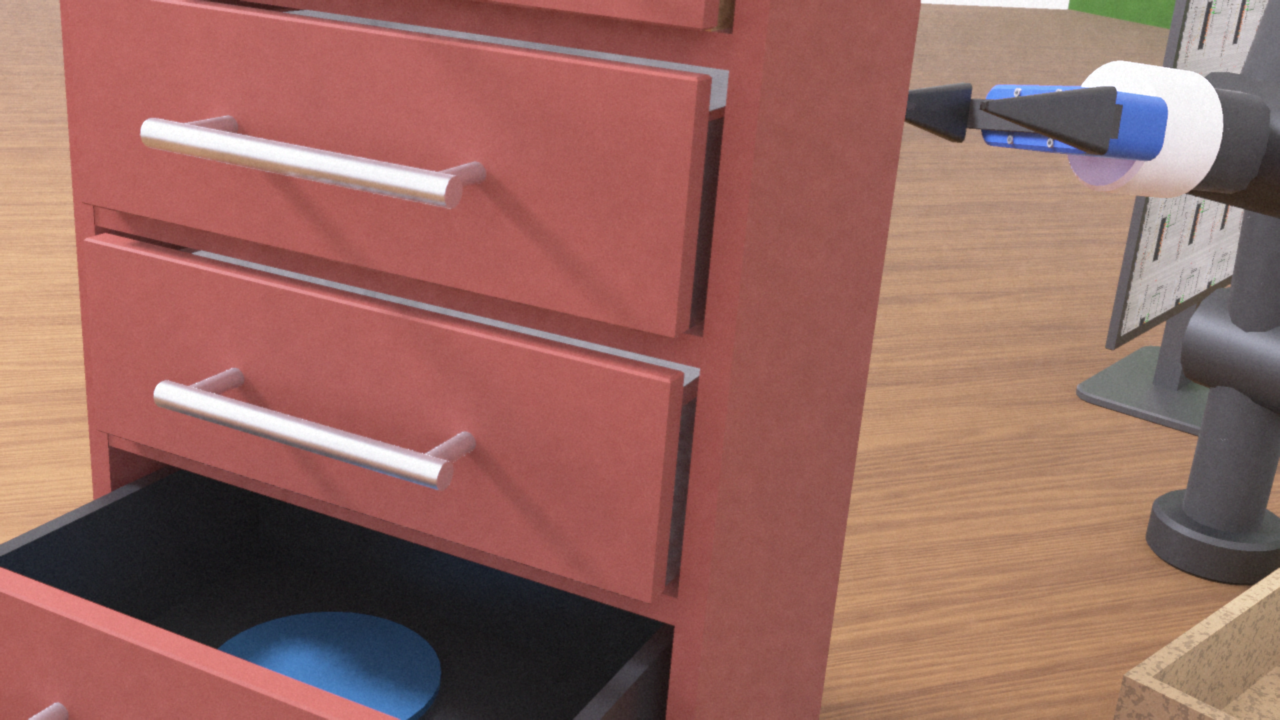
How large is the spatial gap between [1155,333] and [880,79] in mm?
1152

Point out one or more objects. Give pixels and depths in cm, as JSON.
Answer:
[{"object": "coaster", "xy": [347, 659], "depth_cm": 62.4}]

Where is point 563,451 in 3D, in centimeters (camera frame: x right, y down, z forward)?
(-2.8, 3.3, 49.7)

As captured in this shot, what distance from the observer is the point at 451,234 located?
492 mm

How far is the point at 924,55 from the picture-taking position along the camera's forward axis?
3962 mm

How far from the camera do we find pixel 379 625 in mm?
653

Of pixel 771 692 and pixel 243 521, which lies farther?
pixel 243 521

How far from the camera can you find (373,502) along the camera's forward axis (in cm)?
54.4

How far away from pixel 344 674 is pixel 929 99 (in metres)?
0.444

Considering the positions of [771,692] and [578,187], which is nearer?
[578,187]

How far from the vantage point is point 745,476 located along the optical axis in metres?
0.512

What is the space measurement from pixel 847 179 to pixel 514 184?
0.484 ft

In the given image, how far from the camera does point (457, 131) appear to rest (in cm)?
47.9

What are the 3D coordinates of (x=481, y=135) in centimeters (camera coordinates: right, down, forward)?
(-5.5, -7.8, 47.5)

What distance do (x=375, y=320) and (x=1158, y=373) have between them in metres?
1.074

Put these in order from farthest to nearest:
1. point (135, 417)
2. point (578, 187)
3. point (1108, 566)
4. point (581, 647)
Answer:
point (1108, 566), point (581, 647), point (135, 417), point (578, 187)

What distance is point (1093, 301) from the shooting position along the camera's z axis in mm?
1701

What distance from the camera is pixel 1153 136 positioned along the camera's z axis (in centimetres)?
71.6
